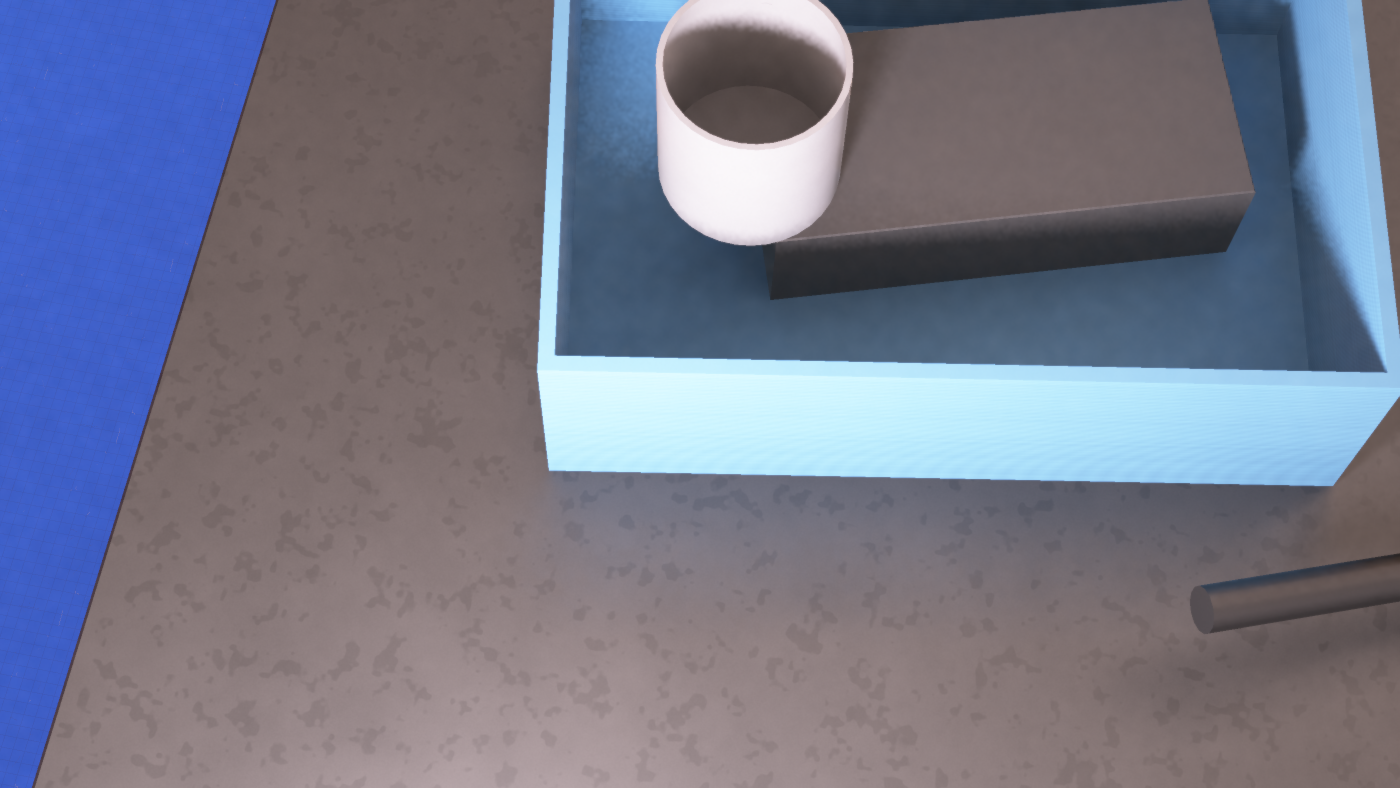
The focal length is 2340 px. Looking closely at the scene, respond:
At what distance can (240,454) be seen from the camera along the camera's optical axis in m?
1.13

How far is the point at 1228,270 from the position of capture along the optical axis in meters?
1.18

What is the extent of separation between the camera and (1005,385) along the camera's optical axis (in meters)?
1.03

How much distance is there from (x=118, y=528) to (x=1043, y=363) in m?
0.46

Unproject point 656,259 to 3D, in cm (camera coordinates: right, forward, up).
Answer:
(-2.2, 117.5, 6.7)

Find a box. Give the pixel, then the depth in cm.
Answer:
(1027, 151), 112.9 cm

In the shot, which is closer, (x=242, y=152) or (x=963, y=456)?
(x=963, y=456)

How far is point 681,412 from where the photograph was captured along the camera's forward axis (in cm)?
106.3

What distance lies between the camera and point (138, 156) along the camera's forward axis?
2.25m

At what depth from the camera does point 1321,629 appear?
1.11 metres

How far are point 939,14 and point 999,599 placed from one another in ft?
1.03

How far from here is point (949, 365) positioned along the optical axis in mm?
1026

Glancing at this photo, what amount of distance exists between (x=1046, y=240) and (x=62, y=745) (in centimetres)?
52.3

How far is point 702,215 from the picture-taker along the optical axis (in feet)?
3.58

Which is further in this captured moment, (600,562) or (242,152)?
(242,152)

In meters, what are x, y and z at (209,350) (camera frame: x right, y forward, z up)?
(-0.242, 1.154, 0.021)

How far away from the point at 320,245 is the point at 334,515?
0.477ft

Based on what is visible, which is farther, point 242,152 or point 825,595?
point 242,152
